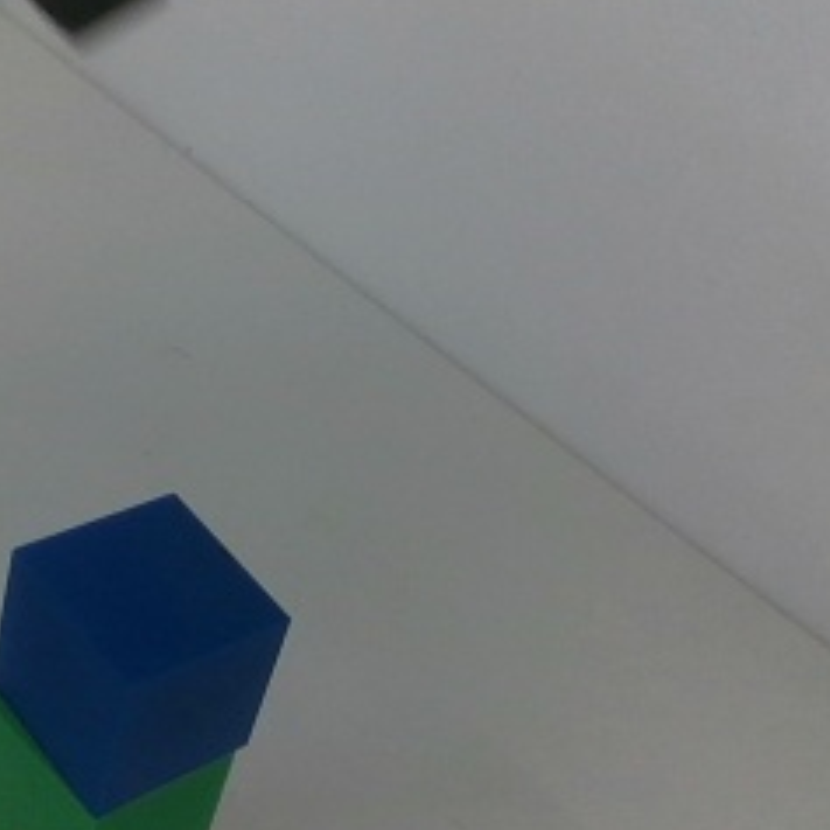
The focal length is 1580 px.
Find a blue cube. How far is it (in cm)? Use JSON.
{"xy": [138, 642], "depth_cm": 36.5}
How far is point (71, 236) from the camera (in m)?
0.73
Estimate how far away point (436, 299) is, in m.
0.75
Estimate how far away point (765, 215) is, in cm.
61.8
